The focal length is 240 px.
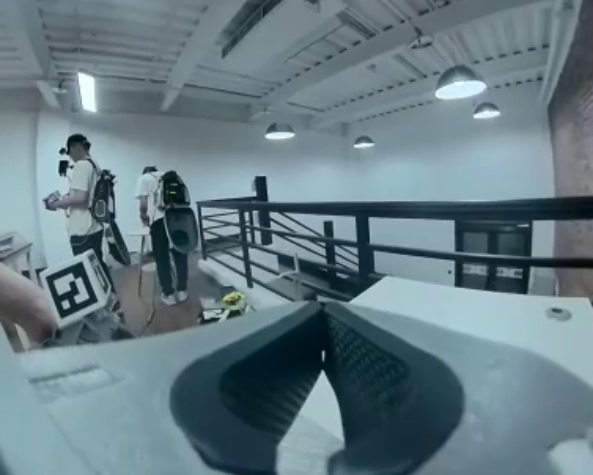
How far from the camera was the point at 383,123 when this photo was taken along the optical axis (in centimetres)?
565.2

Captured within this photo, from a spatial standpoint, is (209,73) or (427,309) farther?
(209,73)

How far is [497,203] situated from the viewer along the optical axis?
686 millimetres

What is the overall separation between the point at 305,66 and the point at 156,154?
3.065 metres

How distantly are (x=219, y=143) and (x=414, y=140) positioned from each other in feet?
15.287

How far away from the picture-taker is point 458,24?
58.01 inches

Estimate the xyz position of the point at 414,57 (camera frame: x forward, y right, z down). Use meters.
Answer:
(2.746, 1.825, -2.754)

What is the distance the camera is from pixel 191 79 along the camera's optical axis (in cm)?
323.5

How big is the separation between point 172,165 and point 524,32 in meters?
6.135

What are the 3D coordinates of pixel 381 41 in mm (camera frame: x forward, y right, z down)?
(2170, 1015, -2368)

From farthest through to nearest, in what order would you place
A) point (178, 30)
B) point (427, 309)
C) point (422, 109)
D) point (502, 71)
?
point (422, 109)
point (502, 71)
point (178, 30)
point (427, 309)

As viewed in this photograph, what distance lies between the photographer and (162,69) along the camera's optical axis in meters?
2.773

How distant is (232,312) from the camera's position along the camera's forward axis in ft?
6.948

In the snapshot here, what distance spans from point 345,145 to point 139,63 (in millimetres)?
5461

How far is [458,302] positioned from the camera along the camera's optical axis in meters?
0.557

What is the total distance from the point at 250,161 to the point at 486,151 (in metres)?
5.307

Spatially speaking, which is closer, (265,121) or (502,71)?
(502,71)

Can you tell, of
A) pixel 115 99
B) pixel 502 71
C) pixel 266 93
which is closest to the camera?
pixel 502 71

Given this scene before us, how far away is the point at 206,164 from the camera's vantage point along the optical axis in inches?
175.47

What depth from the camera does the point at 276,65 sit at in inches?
118.83

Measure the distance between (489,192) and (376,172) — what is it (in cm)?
299.6

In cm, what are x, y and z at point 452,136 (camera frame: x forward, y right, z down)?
(450.5, 363.9, -224.7)
